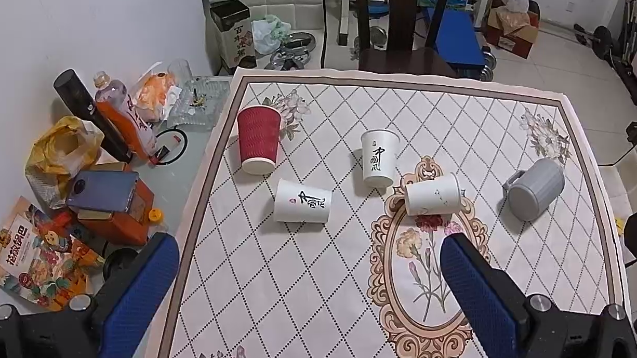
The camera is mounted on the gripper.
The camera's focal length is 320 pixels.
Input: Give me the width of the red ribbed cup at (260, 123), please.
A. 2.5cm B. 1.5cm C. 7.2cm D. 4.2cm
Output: C. 7.2cm
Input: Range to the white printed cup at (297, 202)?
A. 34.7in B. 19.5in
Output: B. 19.5in
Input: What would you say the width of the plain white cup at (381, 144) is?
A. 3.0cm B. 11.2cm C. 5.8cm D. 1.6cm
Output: C. 5.8cm
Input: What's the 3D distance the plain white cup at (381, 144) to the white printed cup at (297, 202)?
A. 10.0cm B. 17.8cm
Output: B. 17.8cm
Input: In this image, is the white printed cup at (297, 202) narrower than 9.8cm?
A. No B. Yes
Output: B. Yes
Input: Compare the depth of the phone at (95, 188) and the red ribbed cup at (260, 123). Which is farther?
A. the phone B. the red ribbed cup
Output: B. the red ribbed cup
